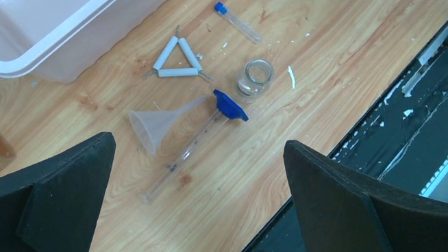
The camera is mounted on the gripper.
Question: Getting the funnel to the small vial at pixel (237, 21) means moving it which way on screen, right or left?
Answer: Right.

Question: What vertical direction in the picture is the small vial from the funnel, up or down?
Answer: Up.

